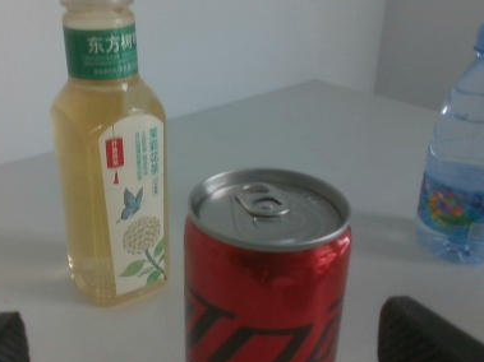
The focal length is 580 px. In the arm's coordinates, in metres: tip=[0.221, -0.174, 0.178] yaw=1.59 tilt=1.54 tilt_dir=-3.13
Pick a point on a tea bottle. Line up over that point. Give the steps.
Tea bottle: pixel (109, 161)
Going straight down, the gripper lands: below the picture
Gap right in the picture ≈ -0.048 m
Gap up in the picture ≈ 0.216 m
Picture right, in the arm's axes = (cos(yaw), sin(yaw)) = (cos(1.59), sin(1.59)) = (-0.019, 1.000)
Picture up, in the arm's axes = (-sin(yaw), cos(yaw)) = (-1.000, -0.019)
Move = gap right × picture right + gap up × picture up = -0.048 × (-0.019, 1.000) + 0.216 × (-1.000, -0.019) = (-0.215, -0.052) m
New position = tip + move = (0.221, -0.174) + (-0.215, -0.052) = (0.006, -0.226) m
Distance to move = √((-0.215)² + (-0.052)²) = 0.221 m
Lined up before moving (within 0.02 m)? 0.221 ≥ 0.02, so no
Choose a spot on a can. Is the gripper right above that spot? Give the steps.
Can: pixel (266, 304)
Going straight down, the gripper lands: below the picture
Gap right in the picture ≈ 0.019 m
Gap up in the picture ≈ 0.048 m
Picture right, in the arm's axes = (cos(yaw), sin(yaw)) = (cos(1.59), sin(1.59)) = (-0.019, 1.000)
Picture up, in the arm's axes = (-sin(yaw), cos(yaw)) = (-1.000, -0.019)
Move = gap right × picture right + gap up × picture up = 0.019 × (-0.019, 1.000) + 0.048 × (-1.000, -0.019) = (-0.048, 0.018) m
New position = tip + move = (0.221, -0.174) + (-0.048, 0.018) = (0.173, -0.156) m
Distance to move = √((-0.048)² + 0.018²) = 0.051 m
Lined up (within 0.02 m)? 0.051 ≥ 0.02, so no
